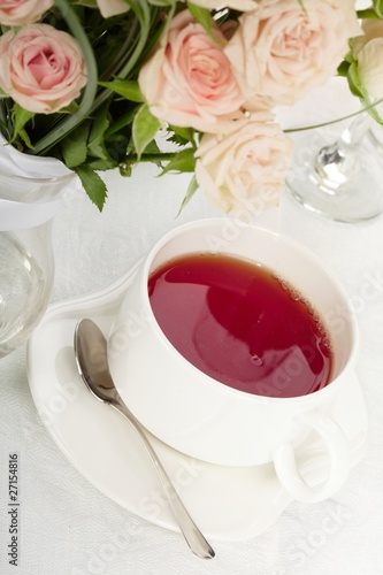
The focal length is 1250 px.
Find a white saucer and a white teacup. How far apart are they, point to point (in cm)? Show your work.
White saucer: at (127, 453), depth ≈ 59.3 cm
White teacup: at (216, 403), depth ≈ 55.6 cm
Difference across the image ≈ 5.0 cm
Depth difference = 59.3 − 55.6 = 3.7 cm
Distance = √(difference across the image² + depth difference²) = √(5.0² + 3.7²) = 6.2 cm
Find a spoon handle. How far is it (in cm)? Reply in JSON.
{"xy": [171, 493], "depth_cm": 57.8}
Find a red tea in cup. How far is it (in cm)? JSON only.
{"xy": [240, 324], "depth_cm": 60.4}
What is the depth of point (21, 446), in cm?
59.4
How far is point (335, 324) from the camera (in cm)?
60.9
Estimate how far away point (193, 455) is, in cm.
59.2
